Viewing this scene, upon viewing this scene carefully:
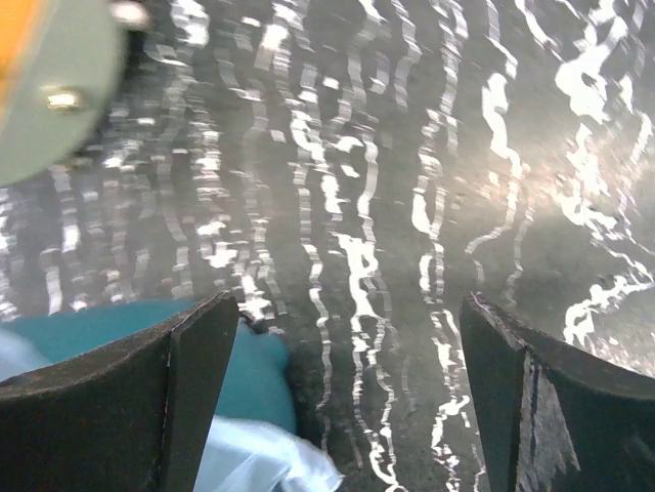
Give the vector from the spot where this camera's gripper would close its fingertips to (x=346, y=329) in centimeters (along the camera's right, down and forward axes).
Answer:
(0.9, 4.6, 19.6)

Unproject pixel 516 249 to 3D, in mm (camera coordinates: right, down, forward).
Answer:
(126, 2, 285)

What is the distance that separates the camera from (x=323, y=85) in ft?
1.113

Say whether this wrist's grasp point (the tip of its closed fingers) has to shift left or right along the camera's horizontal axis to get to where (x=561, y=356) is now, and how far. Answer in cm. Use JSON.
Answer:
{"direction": "right", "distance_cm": 4.2}

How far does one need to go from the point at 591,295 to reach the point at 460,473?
0.158m

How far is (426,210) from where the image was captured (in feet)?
1.019

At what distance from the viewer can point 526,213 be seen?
0.919 ft

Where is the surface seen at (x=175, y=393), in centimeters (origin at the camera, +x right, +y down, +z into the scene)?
(-3.5, 3.5, 10.7)

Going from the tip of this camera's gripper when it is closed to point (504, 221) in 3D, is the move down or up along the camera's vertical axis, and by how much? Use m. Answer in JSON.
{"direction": "up", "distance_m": 0.035}

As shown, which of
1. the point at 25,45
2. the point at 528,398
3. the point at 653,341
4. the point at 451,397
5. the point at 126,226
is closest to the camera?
the point at 528,398

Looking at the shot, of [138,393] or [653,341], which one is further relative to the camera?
[653,341]

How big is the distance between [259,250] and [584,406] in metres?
0.327

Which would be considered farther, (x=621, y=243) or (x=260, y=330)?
(x=260, y=330)

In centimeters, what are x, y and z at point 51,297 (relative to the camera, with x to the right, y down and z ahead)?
(-29.3, 5.5, 49.9)

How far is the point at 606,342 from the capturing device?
26.3cm

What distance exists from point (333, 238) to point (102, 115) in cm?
26.8

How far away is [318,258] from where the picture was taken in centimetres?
35.2

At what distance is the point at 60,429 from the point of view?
0.068 meters

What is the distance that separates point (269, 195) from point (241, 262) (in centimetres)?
6.4

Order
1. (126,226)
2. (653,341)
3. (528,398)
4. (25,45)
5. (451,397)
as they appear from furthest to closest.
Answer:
(126,226), (25,45), (451,397), (653,341), (528,398)

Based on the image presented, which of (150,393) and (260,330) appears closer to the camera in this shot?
(150,393)

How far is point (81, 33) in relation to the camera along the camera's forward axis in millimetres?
357

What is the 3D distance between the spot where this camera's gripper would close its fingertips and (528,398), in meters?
0.073

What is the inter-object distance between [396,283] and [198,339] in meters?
0.219

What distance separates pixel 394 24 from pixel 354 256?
0.169m

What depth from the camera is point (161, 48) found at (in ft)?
1.338

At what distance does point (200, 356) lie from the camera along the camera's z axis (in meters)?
0.123
